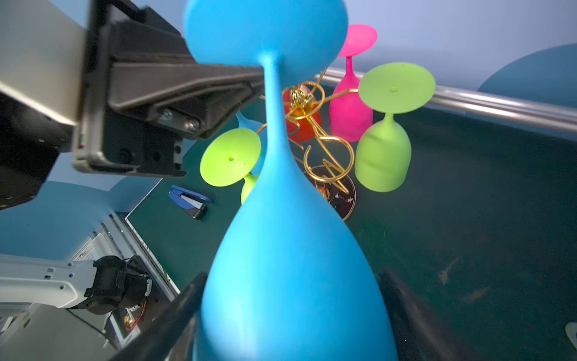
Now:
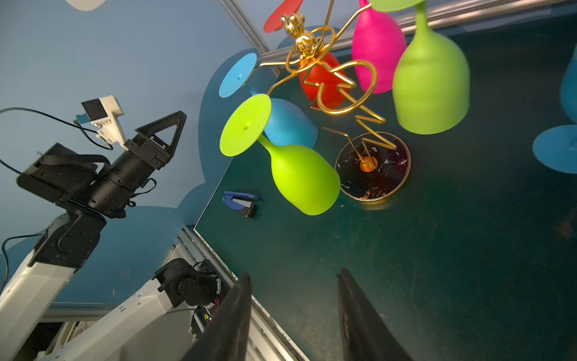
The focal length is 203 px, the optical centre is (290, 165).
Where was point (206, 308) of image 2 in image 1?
[129, 310]
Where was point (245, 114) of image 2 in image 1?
[232, 145]
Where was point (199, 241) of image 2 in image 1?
[130, 233]
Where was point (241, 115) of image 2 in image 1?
[228, 145]
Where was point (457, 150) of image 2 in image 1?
[389, 200]
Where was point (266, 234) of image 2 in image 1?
[213, 240]
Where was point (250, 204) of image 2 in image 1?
[200, 205]
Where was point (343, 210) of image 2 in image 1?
hidden
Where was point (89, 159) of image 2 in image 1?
moved
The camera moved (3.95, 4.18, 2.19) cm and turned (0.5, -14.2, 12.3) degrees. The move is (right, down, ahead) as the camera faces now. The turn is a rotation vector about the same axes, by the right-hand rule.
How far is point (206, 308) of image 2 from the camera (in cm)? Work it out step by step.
In image 1: (129, 310)
Lens distortion: small, but non-square pixels can throw off triangulation
Depth: about 51.8 cm
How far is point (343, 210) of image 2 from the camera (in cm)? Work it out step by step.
In image 1: hidden, so can't triangulate
Depth: about 44.2 cm
